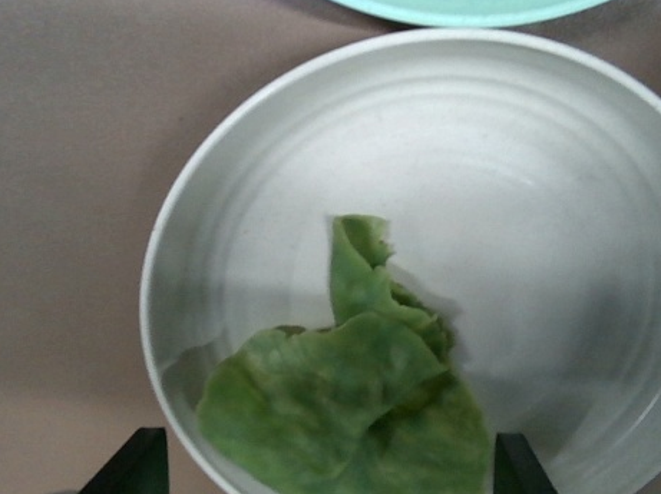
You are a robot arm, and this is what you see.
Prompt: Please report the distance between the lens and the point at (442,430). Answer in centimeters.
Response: 19.2

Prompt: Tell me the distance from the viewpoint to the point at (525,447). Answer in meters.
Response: 0.136

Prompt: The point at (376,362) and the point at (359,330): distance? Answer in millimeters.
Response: 13

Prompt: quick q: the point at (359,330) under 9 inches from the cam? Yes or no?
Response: Yes

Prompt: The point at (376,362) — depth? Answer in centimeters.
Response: 18.5

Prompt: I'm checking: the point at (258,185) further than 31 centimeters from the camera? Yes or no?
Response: No

